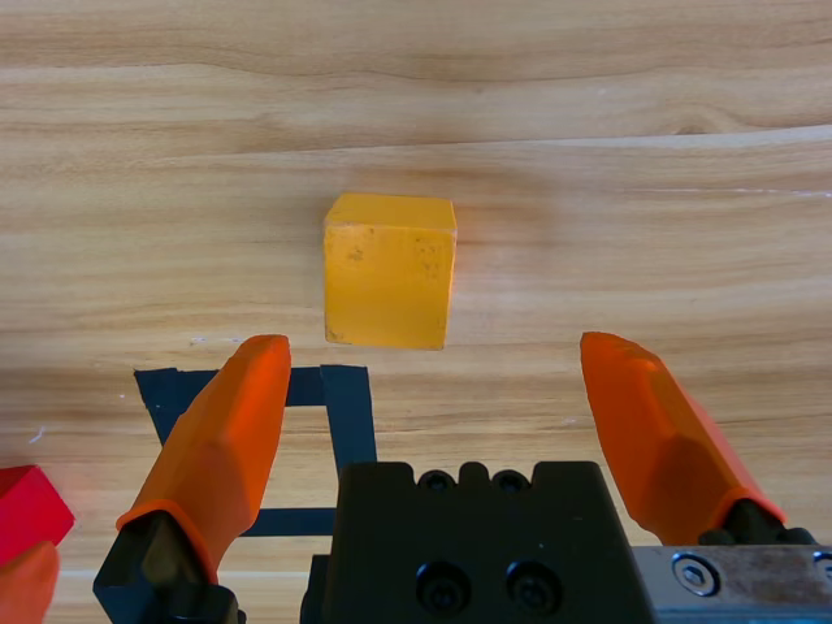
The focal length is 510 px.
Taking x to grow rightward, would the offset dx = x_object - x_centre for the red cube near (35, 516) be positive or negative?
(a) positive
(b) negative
(b) negative
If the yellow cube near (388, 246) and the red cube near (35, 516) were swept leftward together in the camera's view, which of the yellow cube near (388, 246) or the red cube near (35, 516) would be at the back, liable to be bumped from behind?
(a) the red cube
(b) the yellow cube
(b) the yellow cube
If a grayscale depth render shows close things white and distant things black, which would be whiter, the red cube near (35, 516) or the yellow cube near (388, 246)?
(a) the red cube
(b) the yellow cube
(b) the yellow cube
